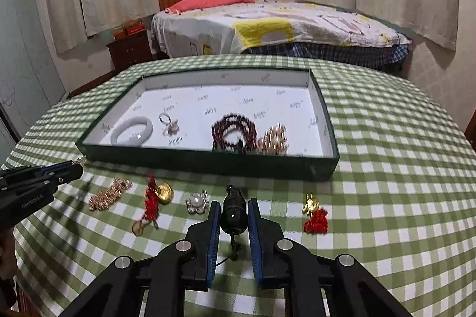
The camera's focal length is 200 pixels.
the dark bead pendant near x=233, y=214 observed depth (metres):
0.11
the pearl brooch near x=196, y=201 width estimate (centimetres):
2
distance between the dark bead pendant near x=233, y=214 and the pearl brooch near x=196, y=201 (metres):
0.08
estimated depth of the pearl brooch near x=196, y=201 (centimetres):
18
